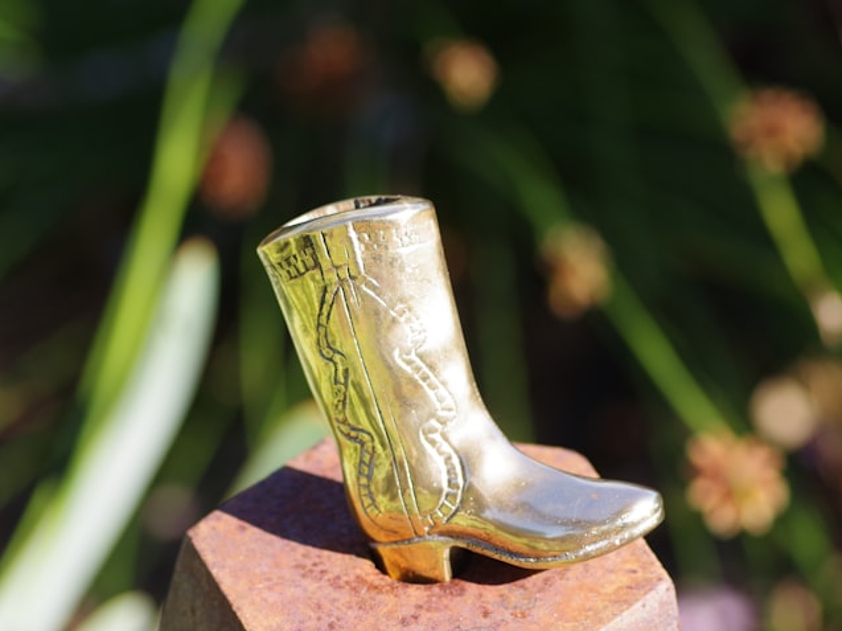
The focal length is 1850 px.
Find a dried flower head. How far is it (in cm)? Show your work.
Location: (735, 482)
Edges: (699, 434), (769, 527)
Apparent size = √((769 - 699)² + (527 - 434)²) = 116 px
Real size ≈ 1.9 cm
Distance = focal length × real size / apparent size = 1850 × 1.9 / 116 = 30.3 cm
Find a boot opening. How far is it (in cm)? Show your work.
Location: (349, 208)
Edges: (266, 240), (426, 200)
Apparent size = √((426 - 266)² + (240 - 200)²) = 165 px
Real size ≈ 1.6 cm
Distance = focal length × real size / apparent size = 1850 × 1.6 / 165 = 17.9 cm
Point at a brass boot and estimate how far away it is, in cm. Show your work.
Location: (426, 402)
Edges: (295, 220), (537, 565)
Apparent size = √((537 - 295)² + (565 - 220)²) = 421 px
Real size ≈ 4.0 cm
Distance = focal length × real size / apparent size = 1850 × 4.0 / 421 = 17.6 cm
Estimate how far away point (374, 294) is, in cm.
17.3
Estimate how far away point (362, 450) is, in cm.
17.9
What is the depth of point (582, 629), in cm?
17.2
